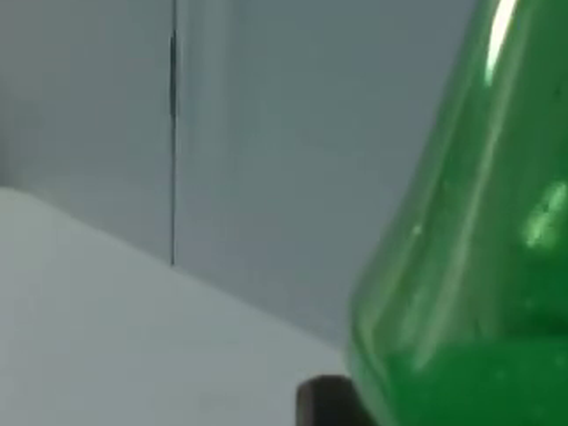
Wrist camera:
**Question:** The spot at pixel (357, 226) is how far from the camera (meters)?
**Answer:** 0.526

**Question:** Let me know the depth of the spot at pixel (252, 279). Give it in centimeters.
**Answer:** 59.5

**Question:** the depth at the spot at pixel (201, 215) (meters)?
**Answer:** 0.618

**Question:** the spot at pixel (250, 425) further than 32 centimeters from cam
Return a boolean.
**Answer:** True

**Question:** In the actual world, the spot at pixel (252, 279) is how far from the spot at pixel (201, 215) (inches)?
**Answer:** 2.0

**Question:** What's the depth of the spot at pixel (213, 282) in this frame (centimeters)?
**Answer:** 62.2

